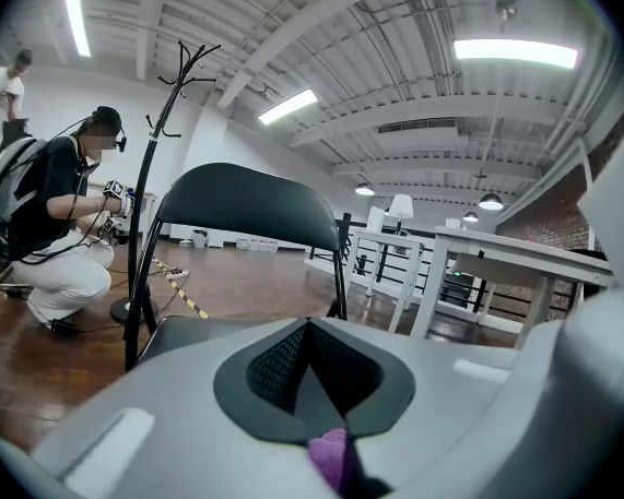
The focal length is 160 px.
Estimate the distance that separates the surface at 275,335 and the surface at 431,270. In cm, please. Best guess: 63 cm.
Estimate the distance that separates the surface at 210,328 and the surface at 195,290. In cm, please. Best guess: 112 cm.
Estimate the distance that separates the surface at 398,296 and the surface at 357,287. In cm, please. Best guess: 56 cm.
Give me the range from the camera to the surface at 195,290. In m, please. The depth is 1.15 m.
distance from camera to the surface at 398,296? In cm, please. The surface at 398,296 sits about 206 cm away.
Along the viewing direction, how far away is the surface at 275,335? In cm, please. The camera is 8 cm from the surface at 275,335.
